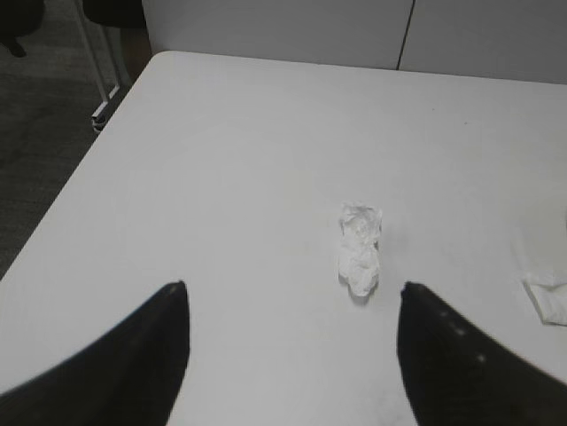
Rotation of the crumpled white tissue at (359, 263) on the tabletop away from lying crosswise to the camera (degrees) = 80
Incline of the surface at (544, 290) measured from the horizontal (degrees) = 5
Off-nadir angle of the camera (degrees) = 42
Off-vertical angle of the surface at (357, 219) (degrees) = 60
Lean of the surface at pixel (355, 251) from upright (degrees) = 76
